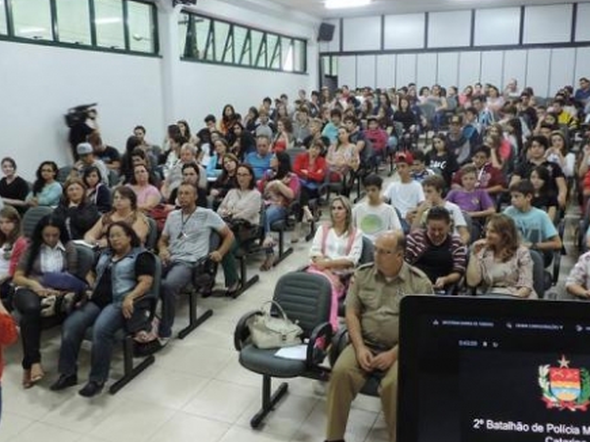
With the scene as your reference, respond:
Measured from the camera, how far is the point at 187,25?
428 inches

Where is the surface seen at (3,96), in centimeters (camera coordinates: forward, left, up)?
(756, 375, 159)

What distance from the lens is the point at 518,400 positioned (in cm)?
63

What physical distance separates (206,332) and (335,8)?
11.2 m

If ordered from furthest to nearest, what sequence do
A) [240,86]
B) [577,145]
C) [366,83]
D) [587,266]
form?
[366,83] > [240,86] > [577,145] > [587,266]

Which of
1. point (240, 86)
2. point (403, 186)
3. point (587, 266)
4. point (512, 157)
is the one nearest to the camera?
point (587, 266)

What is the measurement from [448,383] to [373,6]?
14.2 m

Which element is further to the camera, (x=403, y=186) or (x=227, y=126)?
(x=227, y=126)

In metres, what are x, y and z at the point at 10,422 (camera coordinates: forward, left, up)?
(3.48, 1.70, -1.21)

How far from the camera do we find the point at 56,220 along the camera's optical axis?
4388 mm

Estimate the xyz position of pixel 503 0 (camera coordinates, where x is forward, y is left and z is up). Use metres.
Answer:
(13.17, -4.79, 5.05)

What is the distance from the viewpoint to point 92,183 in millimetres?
6264

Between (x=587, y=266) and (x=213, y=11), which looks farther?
(x=213, y=11)

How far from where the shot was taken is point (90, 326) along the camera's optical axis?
155 inches

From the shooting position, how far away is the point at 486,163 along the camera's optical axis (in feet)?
22.0

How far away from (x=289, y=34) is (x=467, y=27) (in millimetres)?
4531

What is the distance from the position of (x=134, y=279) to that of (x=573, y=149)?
748 cm

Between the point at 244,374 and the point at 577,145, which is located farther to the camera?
the point at 577,145

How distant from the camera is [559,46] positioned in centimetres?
1386

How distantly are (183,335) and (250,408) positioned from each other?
1.24 metres

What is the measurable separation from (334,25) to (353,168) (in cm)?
905

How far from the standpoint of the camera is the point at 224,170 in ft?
23.1

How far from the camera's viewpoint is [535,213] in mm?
4799
